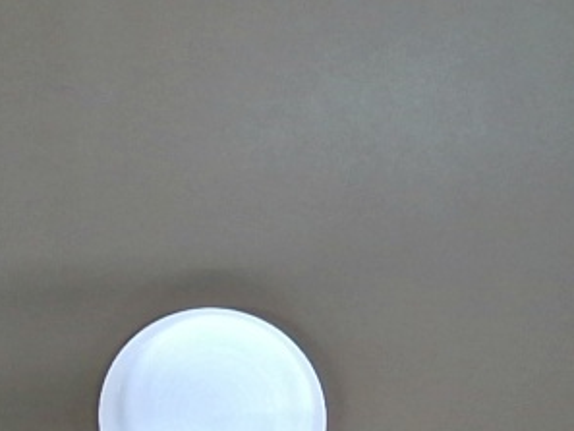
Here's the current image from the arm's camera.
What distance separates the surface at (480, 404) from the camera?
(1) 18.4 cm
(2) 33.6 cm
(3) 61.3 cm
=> (3) 61.3 cm
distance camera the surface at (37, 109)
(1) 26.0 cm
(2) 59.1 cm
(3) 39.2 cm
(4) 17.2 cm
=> (2) 59.1 cm
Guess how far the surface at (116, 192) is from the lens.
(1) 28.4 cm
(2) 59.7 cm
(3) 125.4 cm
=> (2) 59.7 cm
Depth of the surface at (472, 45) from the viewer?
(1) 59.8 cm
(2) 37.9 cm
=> (1) 59.8 cm
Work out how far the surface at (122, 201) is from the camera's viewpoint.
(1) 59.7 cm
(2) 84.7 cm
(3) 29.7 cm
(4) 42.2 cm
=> (1) 59.7 cm
